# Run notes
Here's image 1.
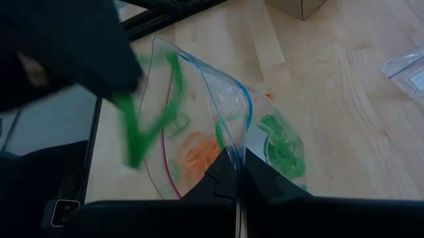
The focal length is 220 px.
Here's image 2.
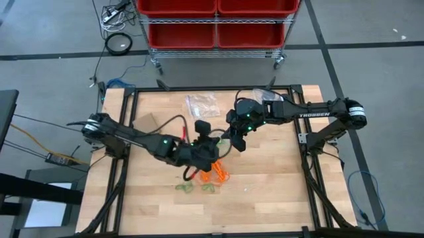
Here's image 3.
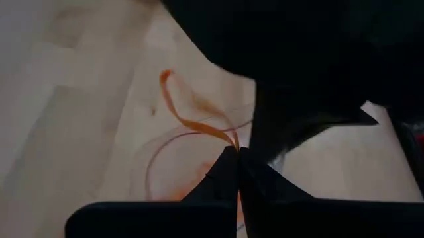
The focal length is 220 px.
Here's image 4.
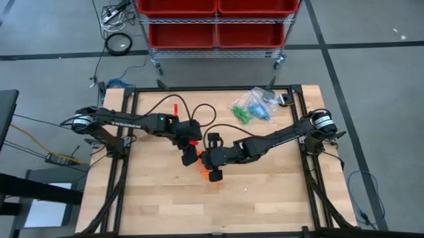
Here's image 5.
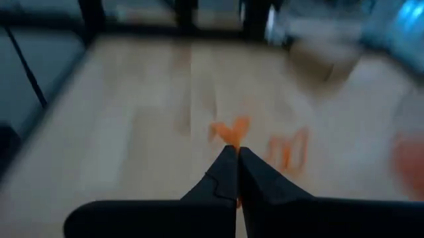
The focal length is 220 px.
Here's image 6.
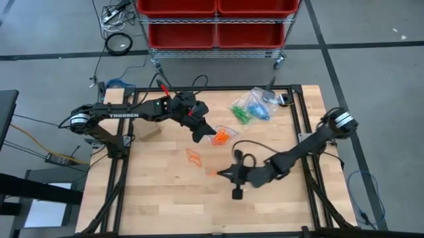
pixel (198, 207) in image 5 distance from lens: 0.035 m
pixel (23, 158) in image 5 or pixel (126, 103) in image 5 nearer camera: Pixel (23, 158) in image 5
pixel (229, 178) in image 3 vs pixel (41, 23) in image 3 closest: Pixel (229, 178) in image 3
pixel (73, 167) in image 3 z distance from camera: 0.231 m
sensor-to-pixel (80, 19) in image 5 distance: 0.463 m
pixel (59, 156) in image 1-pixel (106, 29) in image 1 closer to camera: Pixel (106, 29) in image 1
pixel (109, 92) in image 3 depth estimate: 0.285 m
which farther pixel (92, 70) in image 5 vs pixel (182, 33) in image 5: Pixel (182, 33) in image 5
